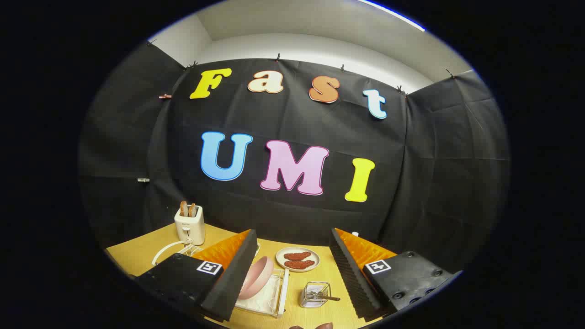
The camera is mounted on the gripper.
* **the point at column 175, row 181 depth:** 29.9 inches
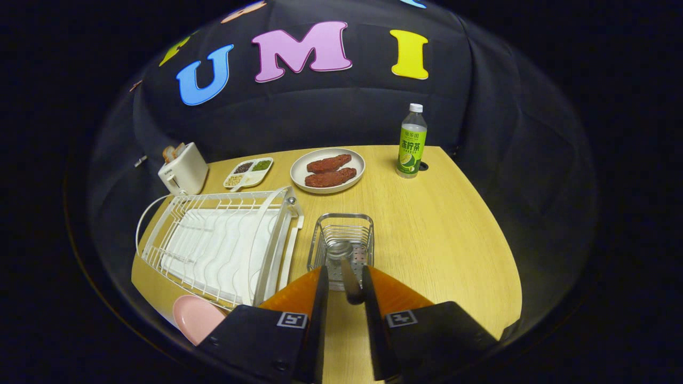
* **the wooden table located at column 443, row 234 depth:** 11.2 inches
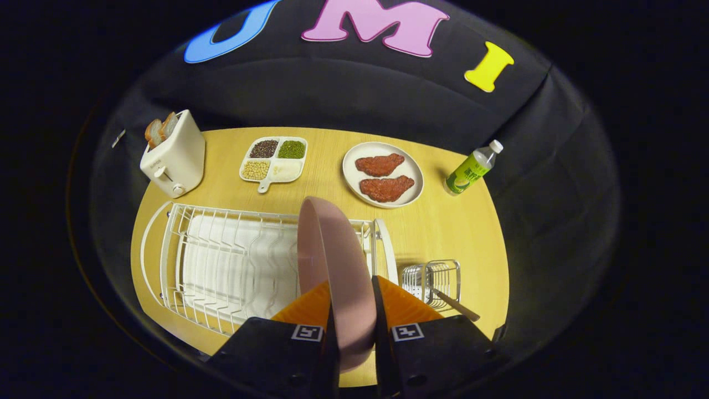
* **the point at column 330, row 188 depth:** 15.4 inches
